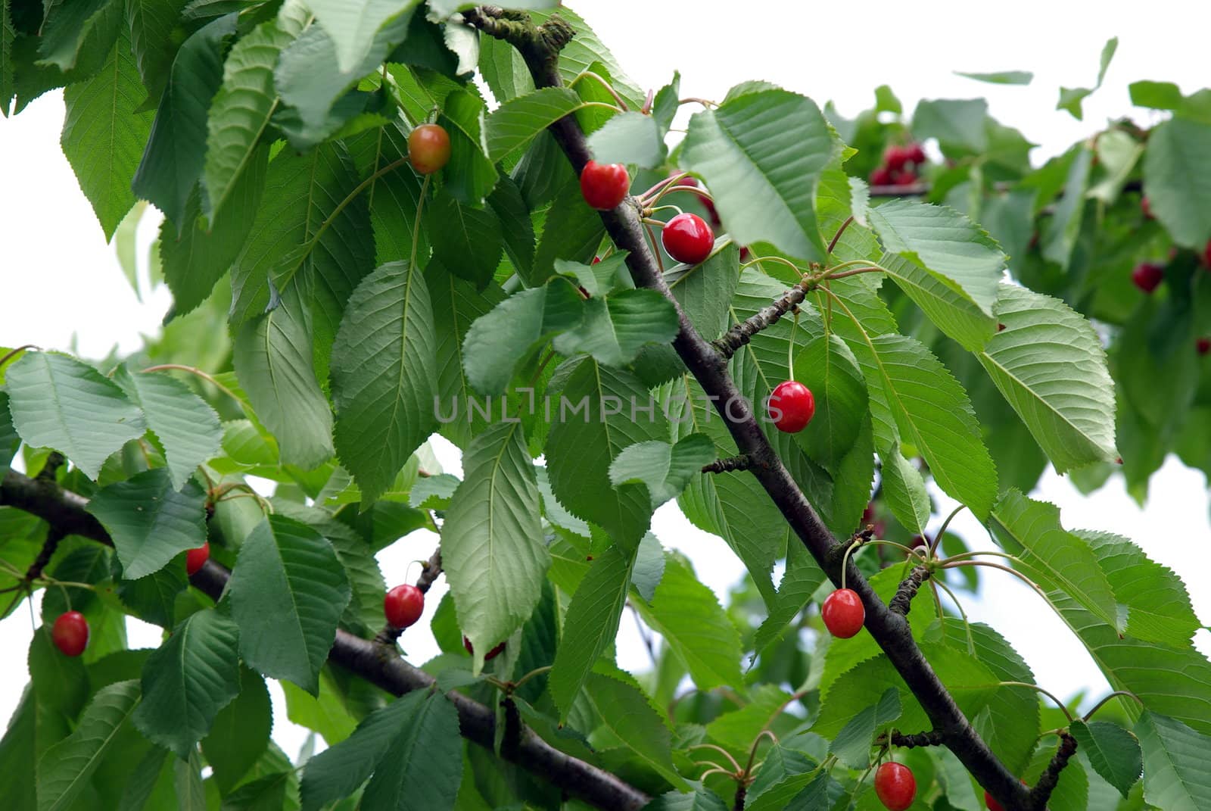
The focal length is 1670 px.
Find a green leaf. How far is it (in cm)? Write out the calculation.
Position in the image: (494, 538)
Opposite edges: (477, 672), (502, 422)
Apparent span = √((502 − 477)² + (672 − 422)²) = 251 px
Actual span ≈ 9.8 cm
Distance from the camera = focal length × actual span / apparent span = 1670 × 9.8 / 251 = 65.2 cm
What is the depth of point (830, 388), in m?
0.684
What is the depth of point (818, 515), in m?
0.691
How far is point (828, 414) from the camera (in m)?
0.685
